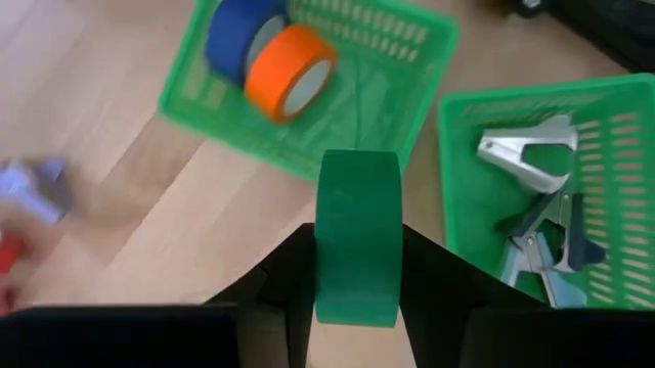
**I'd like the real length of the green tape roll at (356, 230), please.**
Around 5.5 centimeters

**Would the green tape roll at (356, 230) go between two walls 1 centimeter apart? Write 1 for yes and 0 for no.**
0

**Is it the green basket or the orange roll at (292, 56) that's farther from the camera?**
The green basket

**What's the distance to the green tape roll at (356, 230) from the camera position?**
Around 9.3 centimeters

